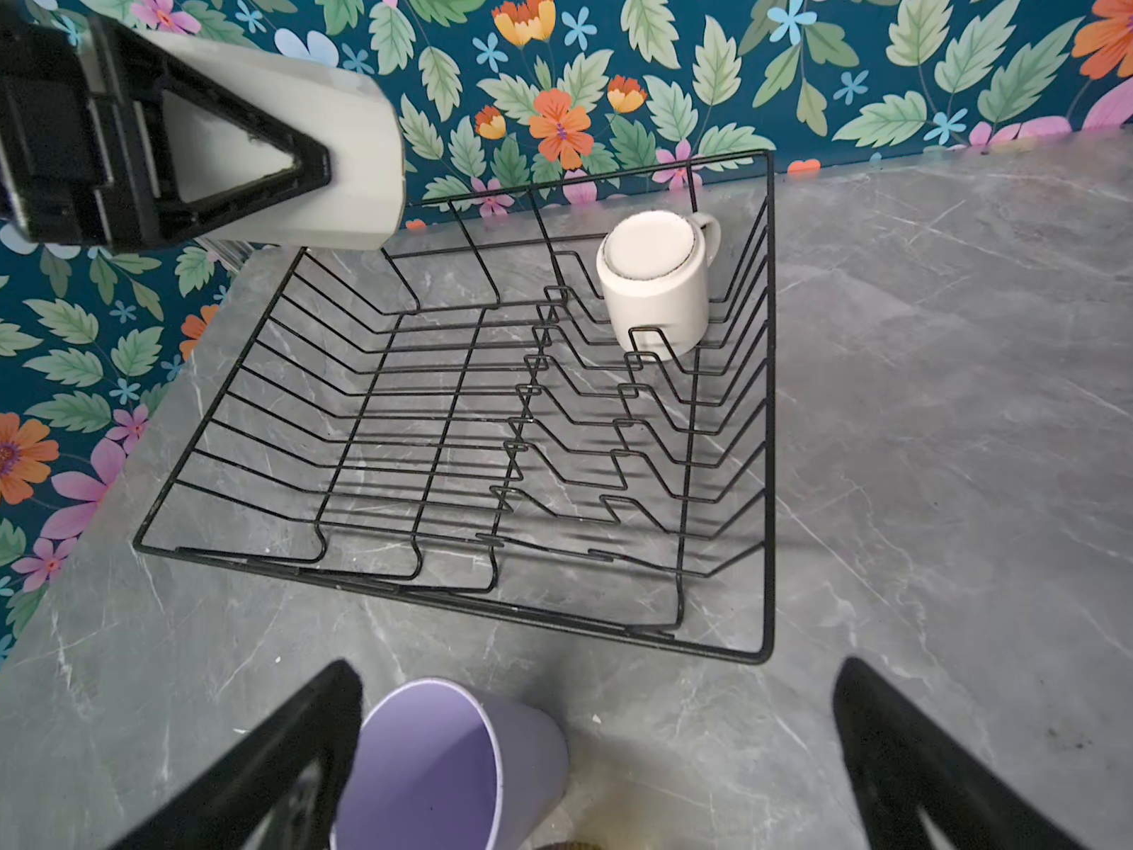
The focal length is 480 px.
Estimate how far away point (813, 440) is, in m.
0.36
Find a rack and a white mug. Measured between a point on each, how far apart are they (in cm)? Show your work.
Rack: pixel (440, 450), depth: about 46.1 cm
White mug: pixel (656, 252), depth: about 35.0 cm
Gap in the image plane: about 24.0 cm
Depth gap = 46.1 - 35.0 = 11.1 cm
Total distance = sqrt(gap in the image plane^2 + depth gap^2) = sqrt(24.0^2 + 11.1^2) = 26.4 cm
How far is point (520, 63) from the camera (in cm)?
46.1
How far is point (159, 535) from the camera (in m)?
0.53
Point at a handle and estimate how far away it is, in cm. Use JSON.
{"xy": [704, 219], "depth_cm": 37.7}
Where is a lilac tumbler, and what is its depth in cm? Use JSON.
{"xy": [463, 759], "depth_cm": 30.3}
